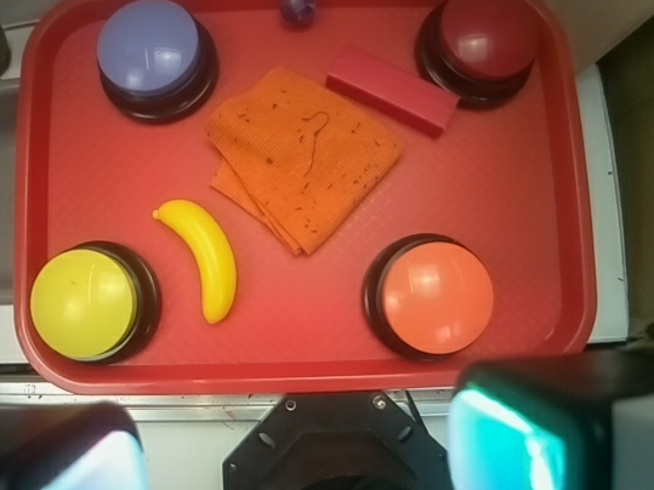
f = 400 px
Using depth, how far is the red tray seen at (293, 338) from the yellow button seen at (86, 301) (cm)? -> Estimated: 13.6 centimeters.
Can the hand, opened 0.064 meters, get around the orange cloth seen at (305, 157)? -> nope
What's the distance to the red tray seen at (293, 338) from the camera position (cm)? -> I'd estimate 28.1 centimeters.
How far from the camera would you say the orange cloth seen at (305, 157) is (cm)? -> Estimated at 26.7 centimeters.
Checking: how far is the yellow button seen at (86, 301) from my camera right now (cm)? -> It's roughly 24.5 centimeters from the lens.
